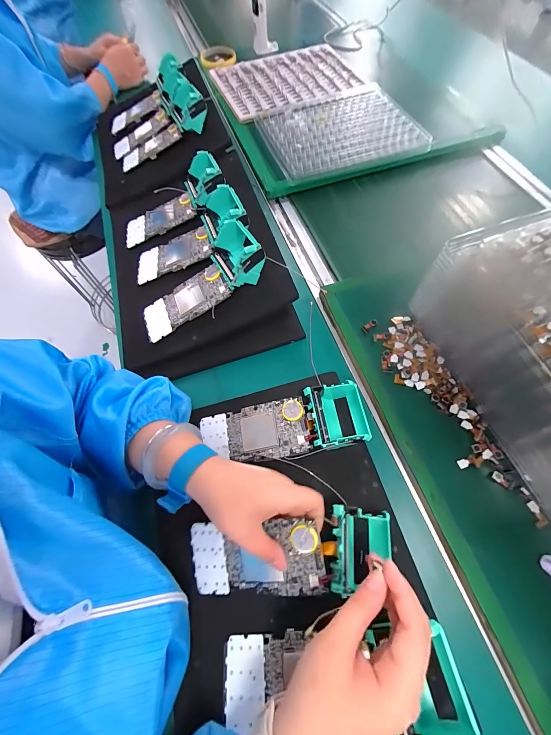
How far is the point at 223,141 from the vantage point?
19.92 inches

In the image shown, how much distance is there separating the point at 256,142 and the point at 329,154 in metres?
0.21

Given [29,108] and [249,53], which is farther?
[249,53]

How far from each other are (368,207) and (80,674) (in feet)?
2.57

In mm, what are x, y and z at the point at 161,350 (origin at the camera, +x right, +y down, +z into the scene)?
(-152, -23, 392)

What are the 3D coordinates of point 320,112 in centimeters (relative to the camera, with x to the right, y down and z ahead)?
(9.5, -54.2, 62.2)

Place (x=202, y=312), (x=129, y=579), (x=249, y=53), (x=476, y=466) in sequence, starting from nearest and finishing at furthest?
(x=129, y=579), (x=476, y=466), (x=202, y=312), (x=249, y=53)

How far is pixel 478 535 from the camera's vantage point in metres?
0.32

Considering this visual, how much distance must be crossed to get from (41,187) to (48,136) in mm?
172

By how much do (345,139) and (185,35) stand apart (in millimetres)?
1019

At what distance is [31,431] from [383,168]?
684 millimetres

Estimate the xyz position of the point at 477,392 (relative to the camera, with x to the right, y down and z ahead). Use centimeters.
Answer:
(23.5, 2.9, 34.1)

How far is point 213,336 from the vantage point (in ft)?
1.24

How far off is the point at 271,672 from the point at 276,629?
29 millimetres

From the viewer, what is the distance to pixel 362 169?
1.814 feet

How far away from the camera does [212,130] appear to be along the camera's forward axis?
0.51m

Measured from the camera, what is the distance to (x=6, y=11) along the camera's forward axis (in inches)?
23.19

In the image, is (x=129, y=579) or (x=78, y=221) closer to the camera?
(x=129, y=579)

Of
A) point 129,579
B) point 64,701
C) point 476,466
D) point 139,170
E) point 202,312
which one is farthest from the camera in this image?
point 139,170

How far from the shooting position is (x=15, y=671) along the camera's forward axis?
17.4cm

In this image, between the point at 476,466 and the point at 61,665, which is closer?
the point at 61,665

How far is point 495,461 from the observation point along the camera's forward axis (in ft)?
1.03

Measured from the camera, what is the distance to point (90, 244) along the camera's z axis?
3.213ft
